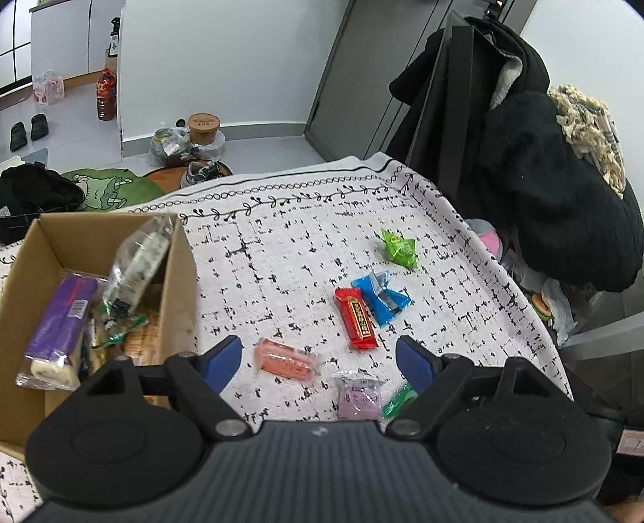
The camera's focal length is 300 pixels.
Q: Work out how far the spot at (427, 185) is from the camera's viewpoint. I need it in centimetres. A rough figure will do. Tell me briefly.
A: Looking through the camera, the spot at (427, 185) is about 44cm away.
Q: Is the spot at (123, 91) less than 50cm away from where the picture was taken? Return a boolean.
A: False
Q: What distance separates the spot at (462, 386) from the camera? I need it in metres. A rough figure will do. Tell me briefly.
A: The spot at (462, 386) has a depth from the camera of 0.08m.
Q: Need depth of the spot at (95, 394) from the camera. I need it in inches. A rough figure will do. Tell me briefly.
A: The z-distance from the camera to the spot at (95, 394) is 3in.
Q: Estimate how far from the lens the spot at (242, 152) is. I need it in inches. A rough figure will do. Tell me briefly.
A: Measured from the camera, the spot at (242, 152) is 49in away.
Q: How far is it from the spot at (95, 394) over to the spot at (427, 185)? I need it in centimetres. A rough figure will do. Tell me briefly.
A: The distance of the spot at (95, 394) from the spot at (427, 185) is about 47cm.
